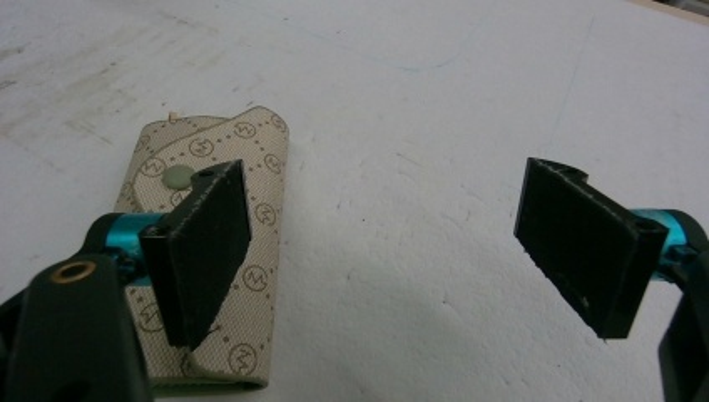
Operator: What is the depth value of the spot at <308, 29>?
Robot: approx. 238 mm
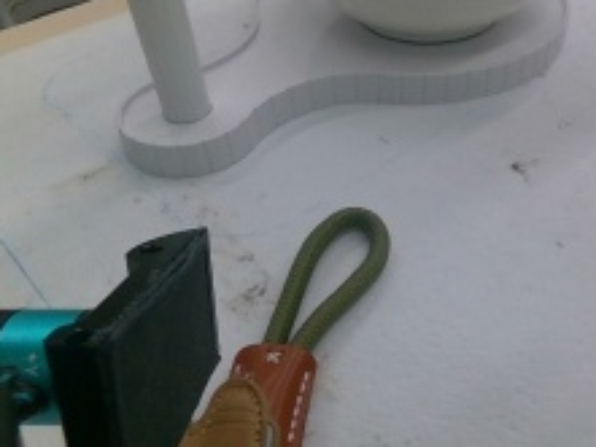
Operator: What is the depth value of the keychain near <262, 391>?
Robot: approx. 149 mm
